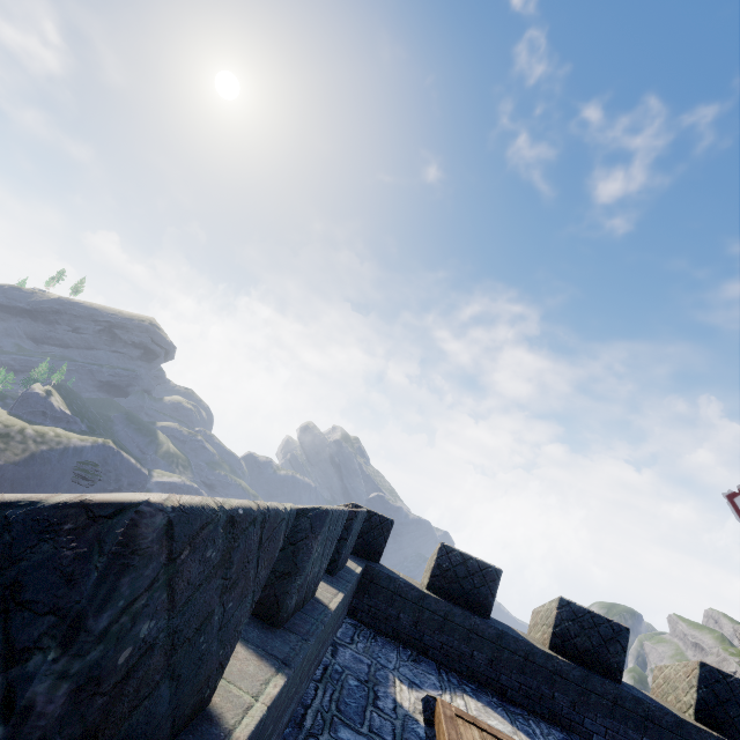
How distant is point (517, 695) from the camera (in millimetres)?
6715

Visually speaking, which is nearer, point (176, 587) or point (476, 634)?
point (176, 587)

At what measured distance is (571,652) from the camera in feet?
23.3

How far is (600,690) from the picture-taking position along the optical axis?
261 inches

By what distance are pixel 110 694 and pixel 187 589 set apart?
28 cm

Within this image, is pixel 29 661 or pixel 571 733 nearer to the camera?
pixel 29 661

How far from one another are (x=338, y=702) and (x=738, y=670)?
112m

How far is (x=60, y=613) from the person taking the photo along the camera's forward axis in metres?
0.82

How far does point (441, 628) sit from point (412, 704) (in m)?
2.31

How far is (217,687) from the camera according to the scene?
1971 millimetres

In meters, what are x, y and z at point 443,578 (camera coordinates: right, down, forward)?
(1.53, 4.34, 7.70)

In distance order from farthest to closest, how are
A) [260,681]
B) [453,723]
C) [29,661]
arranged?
[453,723], [260,681], [29,661]

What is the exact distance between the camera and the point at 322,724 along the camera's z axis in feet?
12.5

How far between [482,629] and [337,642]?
2993 millimetres

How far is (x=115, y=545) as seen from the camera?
2.84 ft

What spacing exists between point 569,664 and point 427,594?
2.75 metres

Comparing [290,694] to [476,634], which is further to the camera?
[476,634]

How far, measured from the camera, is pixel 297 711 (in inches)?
151

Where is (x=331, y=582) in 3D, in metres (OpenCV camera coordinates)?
(-0.53, 2.88, 5.02)

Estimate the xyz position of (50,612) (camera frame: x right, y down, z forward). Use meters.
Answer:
(-0.71, 0.54, 0.82)

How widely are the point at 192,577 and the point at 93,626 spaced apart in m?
0.37

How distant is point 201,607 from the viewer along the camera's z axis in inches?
52.7

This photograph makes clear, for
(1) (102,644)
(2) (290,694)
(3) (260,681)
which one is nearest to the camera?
(1) (102,644)
